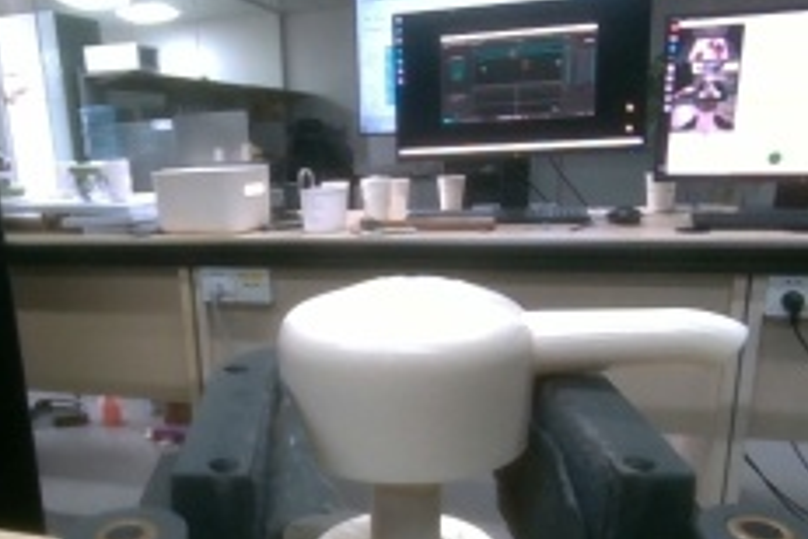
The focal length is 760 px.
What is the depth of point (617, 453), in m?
0.075
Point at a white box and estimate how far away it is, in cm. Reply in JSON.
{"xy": [211, 197], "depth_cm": 174.2}
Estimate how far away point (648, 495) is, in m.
0.072
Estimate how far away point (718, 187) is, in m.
1.752
